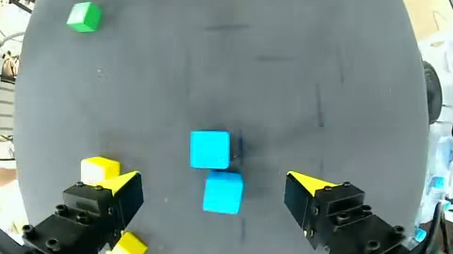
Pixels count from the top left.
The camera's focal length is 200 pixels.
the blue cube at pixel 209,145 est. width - 3.1 cm
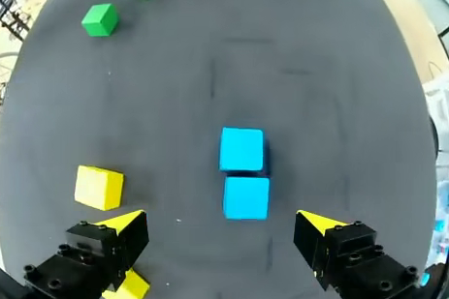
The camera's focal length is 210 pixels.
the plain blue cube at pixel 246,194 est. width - 3.1 cm
